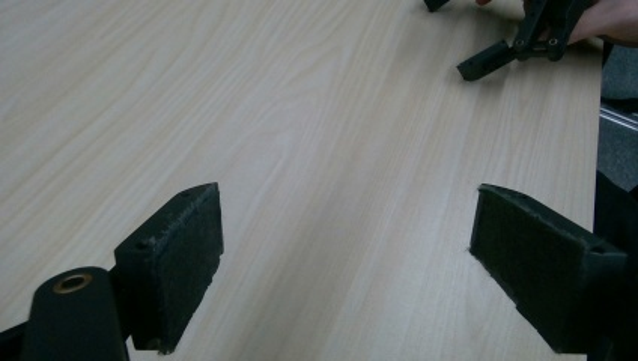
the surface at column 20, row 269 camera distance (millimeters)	191
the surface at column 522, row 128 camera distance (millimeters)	275
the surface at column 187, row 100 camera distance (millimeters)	258
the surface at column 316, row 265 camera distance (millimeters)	208
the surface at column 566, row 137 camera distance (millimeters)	275
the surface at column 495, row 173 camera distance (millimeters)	252
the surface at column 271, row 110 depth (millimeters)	261
